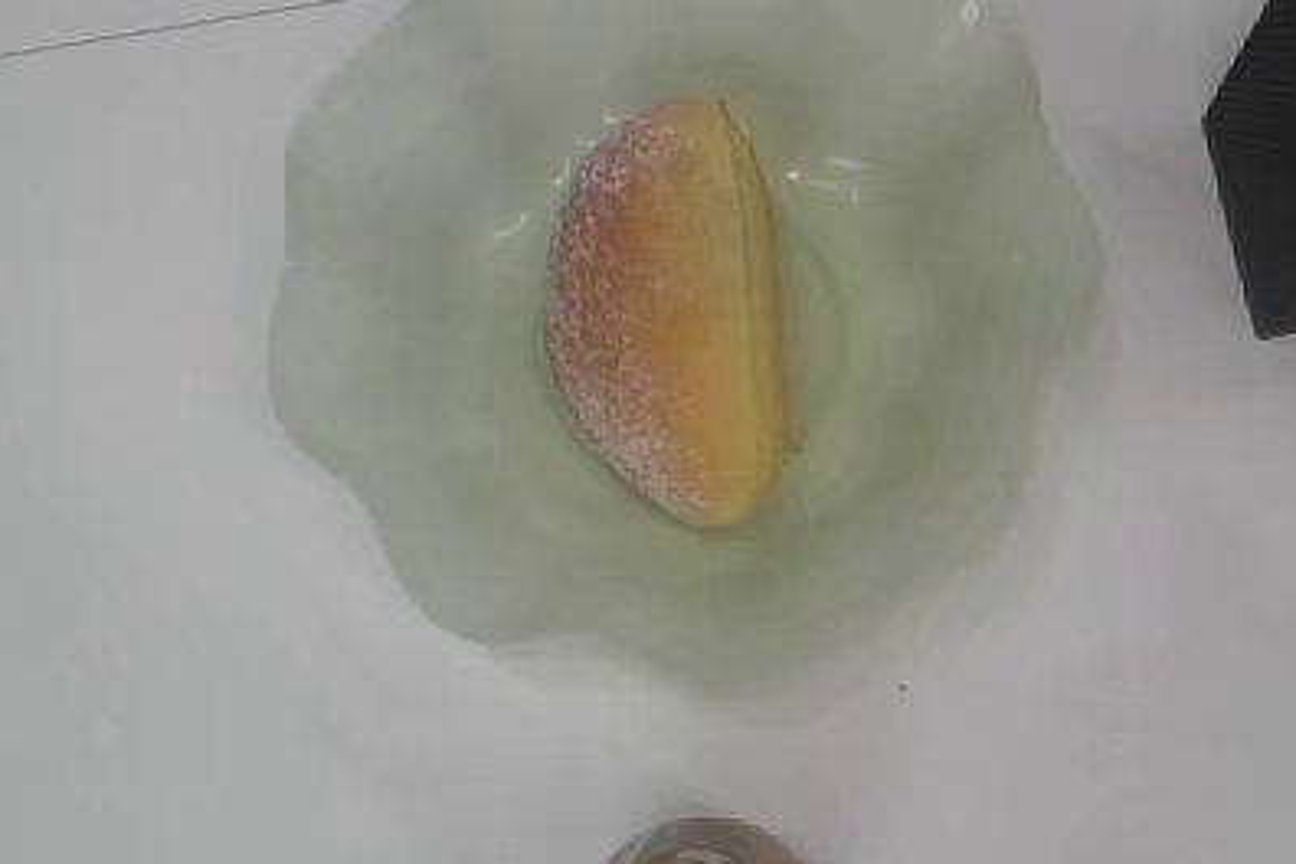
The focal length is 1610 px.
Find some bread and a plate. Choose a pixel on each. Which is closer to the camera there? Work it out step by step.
Bread: pixel (662, 332), depth ~ 41.1 cm
Plate: pixel (934, 220), depth ~ 45.9 cm
Depths: 41.1 < 45.9
Closer to the camera: bread
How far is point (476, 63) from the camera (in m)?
0.45
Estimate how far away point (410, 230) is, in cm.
45.7
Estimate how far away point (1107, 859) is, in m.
0.44
